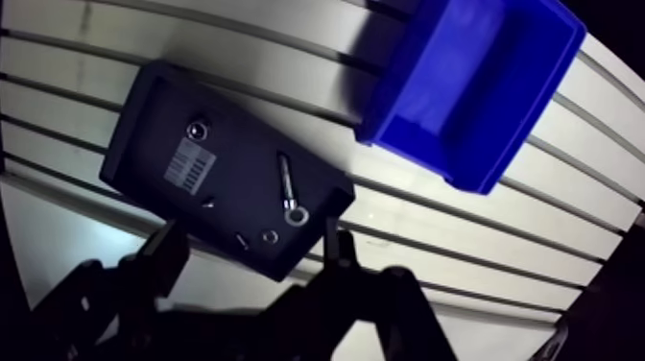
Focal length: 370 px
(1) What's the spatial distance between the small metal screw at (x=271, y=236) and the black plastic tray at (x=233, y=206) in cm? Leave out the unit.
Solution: 4.8
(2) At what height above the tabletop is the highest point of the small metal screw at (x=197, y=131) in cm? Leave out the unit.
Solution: 1.8
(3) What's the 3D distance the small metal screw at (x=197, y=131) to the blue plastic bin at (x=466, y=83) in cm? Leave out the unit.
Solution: 23.4
